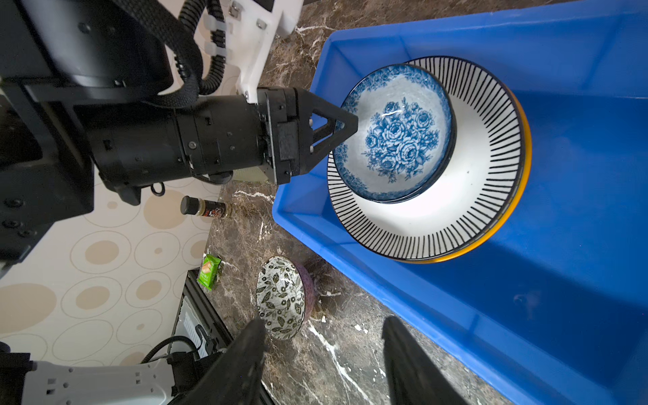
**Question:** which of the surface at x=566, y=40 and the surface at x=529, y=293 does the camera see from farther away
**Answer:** the surface at x=529, y=293

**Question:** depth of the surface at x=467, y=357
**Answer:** 0.161 meters

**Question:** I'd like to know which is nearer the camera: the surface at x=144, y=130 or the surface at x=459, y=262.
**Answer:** the surface at x=144, y=130

